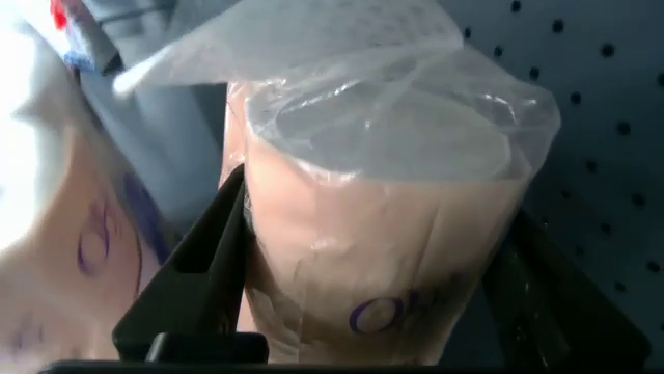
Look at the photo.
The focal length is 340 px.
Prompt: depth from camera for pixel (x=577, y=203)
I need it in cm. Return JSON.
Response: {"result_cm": 19}

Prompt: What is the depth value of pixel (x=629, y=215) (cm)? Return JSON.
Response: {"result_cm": 17}

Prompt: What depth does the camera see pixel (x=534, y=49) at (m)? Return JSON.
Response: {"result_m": 0.19}

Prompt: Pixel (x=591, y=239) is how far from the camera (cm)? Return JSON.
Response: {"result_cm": 18}

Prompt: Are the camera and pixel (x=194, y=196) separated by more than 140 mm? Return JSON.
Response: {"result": true}

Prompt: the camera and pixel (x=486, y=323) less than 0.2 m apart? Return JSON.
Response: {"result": false}

